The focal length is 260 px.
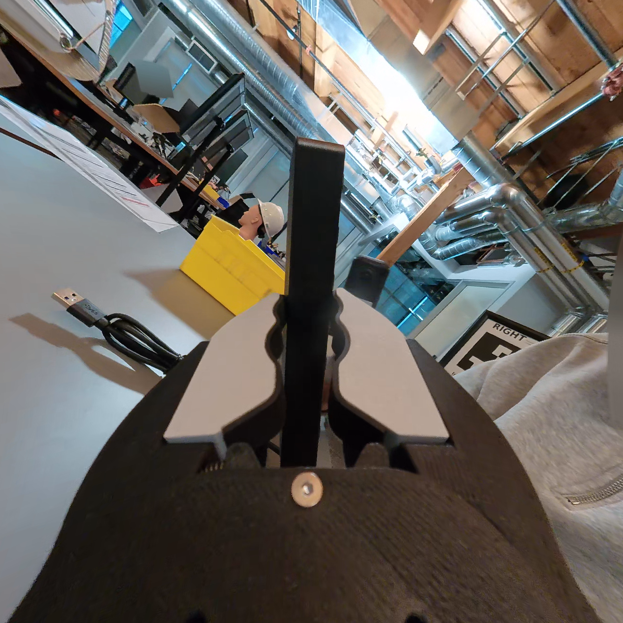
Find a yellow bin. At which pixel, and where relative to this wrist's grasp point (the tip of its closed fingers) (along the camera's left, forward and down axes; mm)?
[229,269], offset (130, 276, -58)

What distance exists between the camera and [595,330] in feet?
7.79

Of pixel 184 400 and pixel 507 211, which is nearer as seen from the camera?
pixel 184 400

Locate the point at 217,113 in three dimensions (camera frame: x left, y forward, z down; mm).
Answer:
(365, 1011, -767)

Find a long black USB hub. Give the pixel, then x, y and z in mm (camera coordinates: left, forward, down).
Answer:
(313,269), at (-1, 115, -18)

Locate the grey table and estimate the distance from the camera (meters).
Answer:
(67, 371), 0.154 meters

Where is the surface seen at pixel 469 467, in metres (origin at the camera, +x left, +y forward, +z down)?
(-0.034, 0.057, 0.034)

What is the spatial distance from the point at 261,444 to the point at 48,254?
26.9 cm

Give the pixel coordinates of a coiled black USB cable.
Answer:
(135, 334)

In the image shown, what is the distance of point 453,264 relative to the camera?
442.4 centimetres

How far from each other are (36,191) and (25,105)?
2.35 metres

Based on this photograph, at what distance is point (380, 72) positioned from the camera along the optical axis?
2329 mm

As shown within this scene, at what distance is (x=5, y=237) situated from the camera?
20.1cm

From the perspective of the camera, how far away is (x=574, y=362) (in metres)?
0.32

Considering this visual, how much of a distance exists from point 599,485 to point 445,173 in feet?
11.88

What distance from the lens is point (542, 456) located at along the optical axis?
266mm

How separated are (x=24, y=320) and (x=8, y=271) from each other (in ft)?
0.17

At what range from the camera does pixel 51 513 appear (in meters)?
0.10

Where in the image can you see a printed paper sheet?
(111, 182)

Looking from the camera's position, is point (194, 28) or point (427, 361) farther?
point (194, 28)

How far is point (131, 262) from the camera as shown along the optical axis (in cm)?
32.5

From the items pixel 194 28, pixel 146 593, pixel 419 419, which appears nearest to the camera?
pixel 146 593
